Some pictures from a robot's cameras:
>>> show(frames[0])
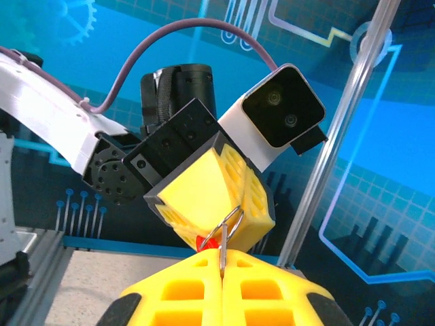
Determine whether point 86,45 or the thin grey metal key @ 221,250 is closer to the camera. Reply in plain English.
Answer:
For point 86,45 versus the thin grey metal key @ 221,250, closer to the camera is the thin grey metal key @ 221,250.
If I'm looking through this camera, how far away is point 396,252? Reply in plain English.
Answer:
Measured from the camera, point 396,252 is 618 millimeters away.
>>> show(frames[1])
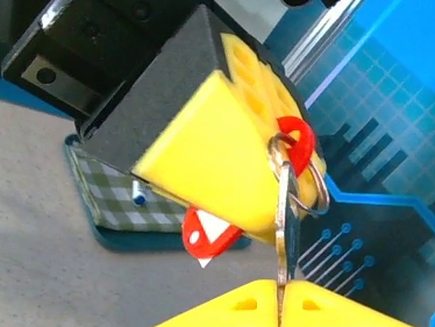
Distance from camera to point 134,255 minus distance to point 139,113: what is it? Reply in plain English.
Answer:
The depth of point 134,255 exceeds that of point 139,113 by 504 millimeters.
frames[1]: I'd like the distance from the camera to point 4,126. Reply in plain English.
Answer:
The estimated depth of point 4,126 from the camera is 672 millimeters.
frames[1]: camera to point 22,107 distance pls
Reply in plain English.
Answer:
Point 22,107 lies at roughly 727 millimeters from the camera.
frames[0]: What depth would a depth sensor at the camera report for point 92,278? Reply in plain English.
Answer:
The range from the camera to point 92,278 is 610 millimeters.
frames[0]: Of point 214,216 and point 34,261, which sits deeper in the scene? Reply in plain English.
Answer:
Out of point 214,216 and point 34,261, the one further from the camera is point 34,261.
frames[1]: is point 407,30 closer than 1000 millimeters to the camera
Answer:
yes
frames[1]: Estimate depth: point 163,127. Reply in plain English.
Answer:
The z-distance from the camera to point 163,127 is 119 millimeters.
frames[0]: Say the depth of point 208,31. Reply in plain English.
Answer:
The distance from the camera to point 208,31 is 670 millimeters.
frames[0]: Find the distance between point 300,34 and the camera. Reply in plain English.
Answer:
The picture puts point 300,34 at a depth of 732 millimeters.
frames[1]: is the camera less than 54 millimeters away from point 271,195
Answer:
no
